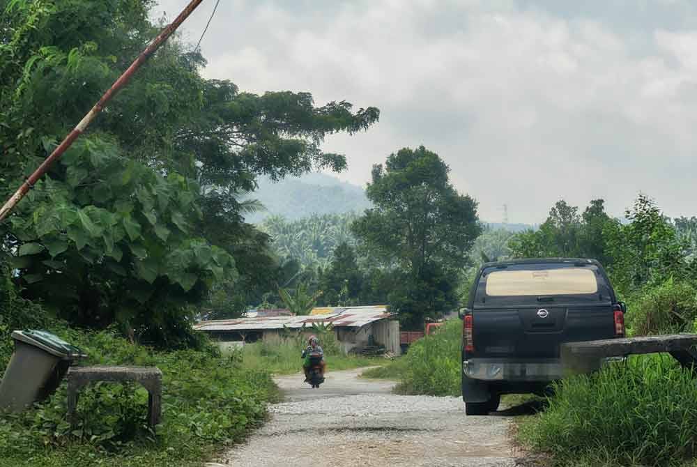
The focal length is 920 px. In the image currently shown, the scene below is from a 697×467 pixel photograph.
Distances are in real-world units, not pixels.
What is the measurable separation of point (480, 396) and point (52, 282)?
312 inches

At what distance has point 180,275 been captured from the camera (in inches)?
637

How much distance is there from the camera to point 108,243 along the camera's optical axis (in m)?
14.9

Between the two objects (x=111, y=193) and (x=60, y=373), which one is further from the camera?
(x=111, y=193)

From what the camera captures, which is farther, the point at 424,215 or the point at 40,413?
the point at 424,215

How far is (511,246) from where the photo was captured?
47.0 m

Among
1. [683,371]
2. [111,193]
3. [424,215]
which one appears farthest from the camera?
[424,215]

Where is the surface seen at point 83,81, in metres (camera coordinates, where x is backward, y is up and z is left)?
(-18.05, 2.98, 5.18)

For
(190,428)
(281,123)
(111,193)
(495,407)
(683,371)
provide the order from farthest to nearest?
(281,123) > (111,193) > (495,407) > (190,428) > (683,371)

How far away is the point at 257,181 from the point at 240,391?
21437 mm

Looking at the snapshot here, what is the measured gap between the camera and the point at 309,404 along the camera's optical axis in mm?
16562

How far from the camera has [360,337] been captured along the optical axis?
54.8m

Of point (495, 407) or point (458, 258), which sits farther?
point (458, 258)

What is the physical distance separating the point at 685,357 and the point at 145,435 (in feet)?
17.8

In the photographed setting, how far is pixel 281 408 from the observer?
1549 centimetres

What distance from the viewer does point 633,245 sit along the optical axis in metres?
28.1

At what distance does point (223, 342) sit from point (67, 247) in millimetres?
36303

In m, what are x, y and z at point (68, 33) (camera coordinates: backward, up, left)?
(-18.56, 4.02, 5.63)

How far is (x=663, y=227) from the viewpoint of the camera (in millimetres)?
27000

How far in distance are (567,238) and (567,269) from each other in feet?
158

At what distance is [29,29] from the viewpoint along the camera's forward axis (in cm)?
1731

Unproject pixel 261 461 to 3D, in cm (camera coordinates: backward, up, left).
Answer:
(-909, -224, 86)

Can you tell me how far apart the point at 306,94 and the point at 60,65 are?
736 inches
